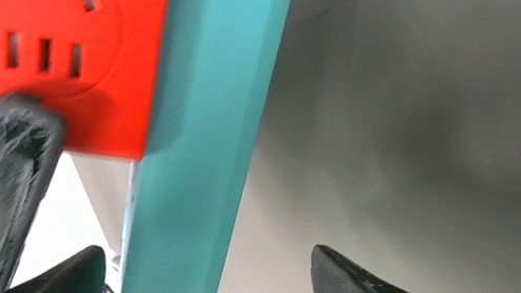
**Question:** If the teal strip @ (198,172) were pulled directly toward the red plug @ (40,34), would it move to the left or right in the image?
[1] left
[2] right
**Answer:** 1

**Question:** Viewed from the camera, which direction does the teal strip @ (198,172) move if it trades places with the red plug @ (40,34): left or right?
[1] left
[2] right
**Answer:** 1

